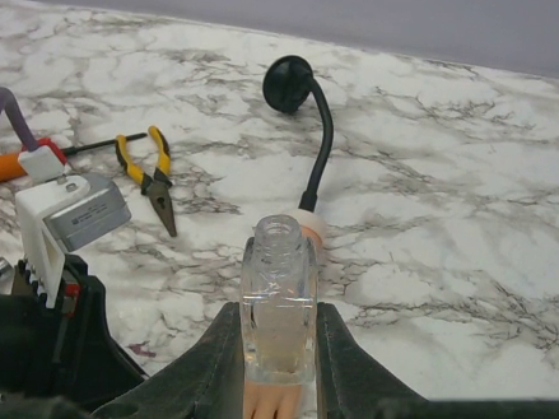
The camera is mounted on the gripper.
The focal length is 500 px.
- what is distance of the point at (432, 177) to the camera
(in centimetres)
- 54.7 cm
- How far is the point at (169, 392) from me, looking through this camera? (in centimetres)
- 8.3 cm
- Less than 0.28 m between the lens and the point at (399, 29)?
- no
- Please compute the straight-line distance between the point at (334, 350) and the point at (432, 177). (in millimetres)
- 476 mm
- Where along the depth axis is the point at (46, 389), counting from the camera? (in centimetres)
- 27.7 cm
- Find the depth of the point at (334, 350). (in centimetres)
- 10.2 cm
